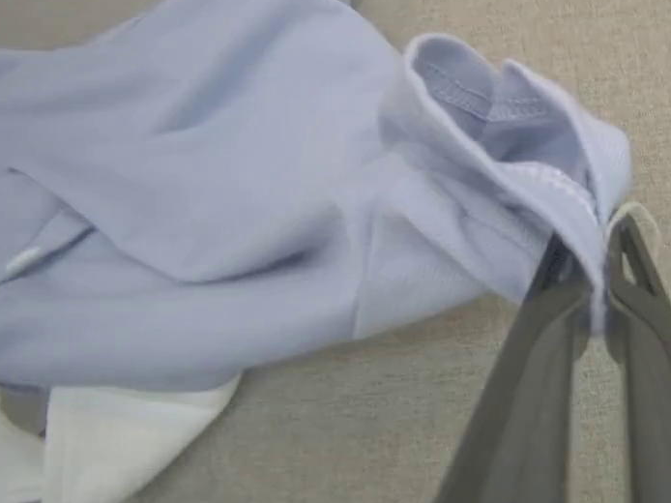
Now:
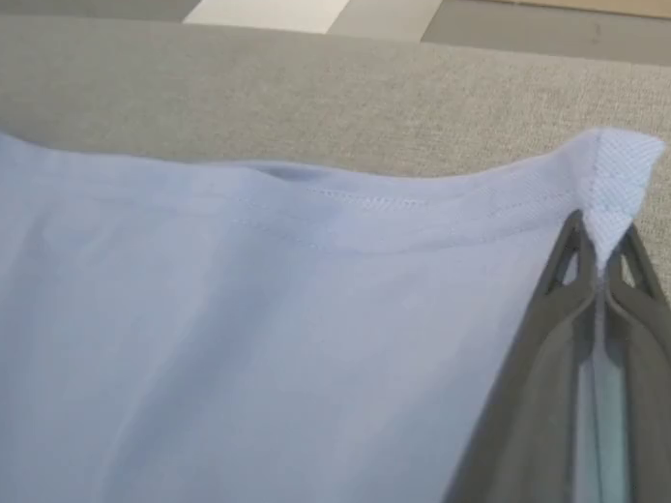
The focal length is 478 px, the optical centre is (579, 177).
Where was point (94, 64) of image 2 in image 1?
out of view
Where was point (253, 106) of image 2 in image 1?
out of view
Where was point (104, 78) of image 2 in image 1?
out of view
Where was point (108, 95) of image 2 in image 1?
out of view
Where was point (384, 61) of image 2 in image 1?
out of view
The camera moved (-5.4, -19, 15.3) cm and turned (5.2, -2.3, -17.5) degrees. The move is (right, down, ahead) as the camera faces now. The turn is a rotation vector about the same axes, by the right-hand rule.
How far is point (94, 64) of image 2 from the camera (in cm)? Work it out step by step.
Match in image 1: out of view, so can't triangulate
Estimated depth ≈ 23.9 cm
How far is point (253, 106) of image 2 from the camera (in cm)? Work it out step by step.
Match in image 1: out of view, so can't triangulate
Estimated depth ≈ 21.4 cm
